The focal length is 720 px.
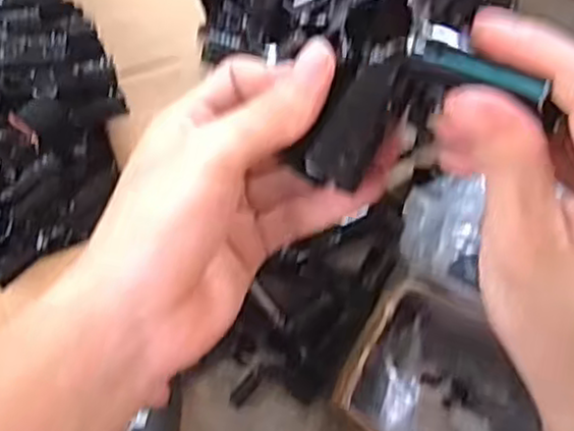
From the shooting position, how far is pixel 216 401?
75.9cm

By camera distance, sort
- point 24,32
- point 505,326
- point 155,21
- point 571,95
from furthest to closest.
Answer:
1. point 155,21
2. point 24,32
3. point 505,326
4. point 571,95

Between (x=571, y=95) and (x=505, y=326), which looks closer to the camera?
(x=571, y=95)

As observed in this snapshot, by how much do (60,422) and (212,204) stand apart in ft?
0.321

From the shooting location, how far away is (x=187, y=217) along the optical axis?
25.7 centimetres

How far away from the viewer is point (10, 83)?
0.587 m

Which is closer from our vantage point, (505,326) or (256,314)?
(505,326)

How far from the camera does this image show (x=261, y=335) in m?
0.752

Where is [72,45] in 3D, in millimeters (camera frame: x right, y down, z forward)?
(-189, -150, 610)

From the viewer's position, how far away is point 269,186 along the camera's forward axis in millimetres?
318

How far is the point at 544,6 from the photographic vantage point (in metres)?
0.918

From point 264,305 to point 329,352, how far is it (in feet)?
0.278

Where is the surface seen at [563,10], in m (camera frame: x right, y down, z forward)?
(0.325, -0.247, 0.917)

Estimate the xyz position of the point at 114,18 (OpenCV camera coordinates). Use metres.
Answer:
(-0.172, -0.196, 0.693)

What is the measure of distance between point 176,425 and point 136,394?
500 millimetres

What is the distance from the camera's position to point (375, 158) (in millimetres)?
294

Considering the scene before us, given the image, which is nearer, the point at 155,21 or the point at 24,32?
the point at 24,32

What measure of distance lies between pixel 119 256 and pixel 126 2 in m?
0.516

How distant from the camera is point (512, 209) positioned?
259 mm

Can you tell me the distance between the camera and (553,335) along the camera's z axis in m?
0.270

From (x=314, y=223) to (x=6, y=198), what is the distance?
0.387 metres

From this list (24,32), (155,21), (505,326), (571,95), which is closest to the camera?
(571,95)
